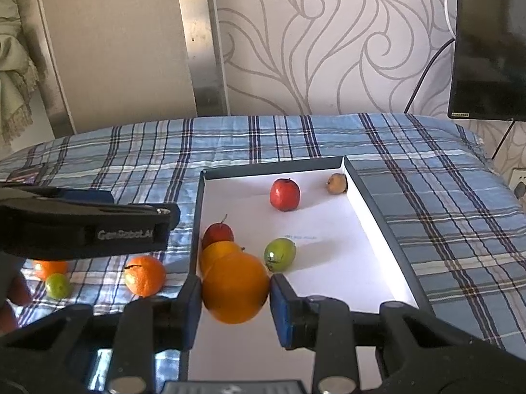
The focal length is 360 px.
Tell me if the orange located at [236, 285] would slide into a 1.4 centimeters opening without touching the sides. No
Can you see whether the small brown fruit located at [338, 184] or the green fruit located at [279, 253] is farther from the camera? The small brown fruit
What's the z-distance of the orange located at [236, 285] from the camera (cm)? About 13.0 centimeters
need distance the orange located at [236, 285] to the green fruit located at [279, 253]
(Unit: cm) About 18.3 centimeters
